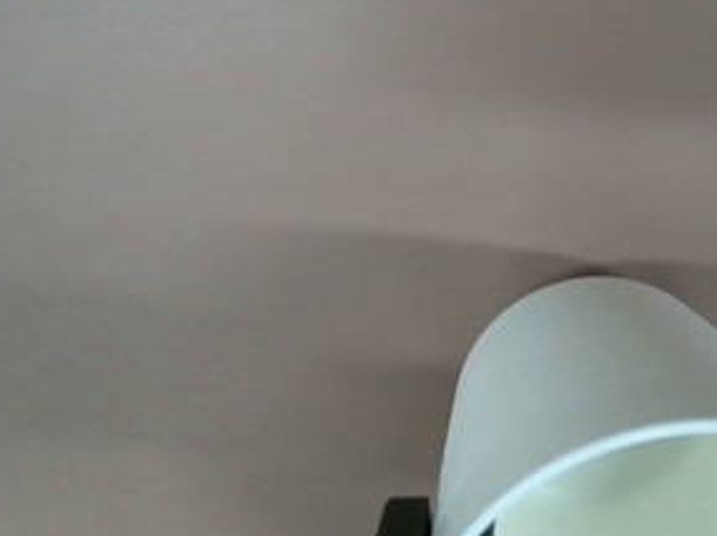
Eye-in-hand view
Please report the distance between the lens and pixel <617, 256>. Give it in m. It's about 0.209 m away.
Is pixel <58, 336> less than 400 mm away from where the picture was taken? Yes
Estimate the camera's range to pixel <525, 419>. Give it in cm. Pixel <525, 419> sits about 13.5 cm away.
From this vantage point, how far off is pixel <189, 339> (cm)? It's about 22.9 cm away.
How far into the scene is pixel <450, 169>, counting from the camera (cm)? I'd say 21.0 cm.
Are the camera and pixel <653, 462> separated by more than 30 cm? No
